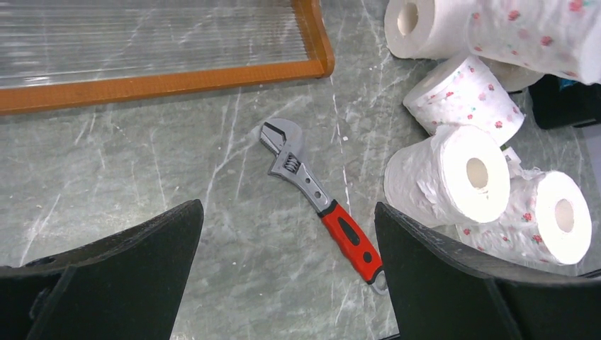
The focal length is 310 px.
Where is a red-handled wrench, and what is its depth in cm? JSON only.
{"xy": [282, 139], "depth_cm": 36.0}
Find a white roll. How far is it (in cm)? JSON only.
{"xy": [447, 173], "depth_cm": 32.7}
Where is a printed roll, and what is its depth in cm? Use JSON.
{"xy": [460, 97], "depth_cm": 37.7}
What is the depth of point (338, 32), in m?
0.437
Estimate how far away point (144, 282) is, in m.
0.095
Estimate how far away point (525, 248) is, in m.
0.371
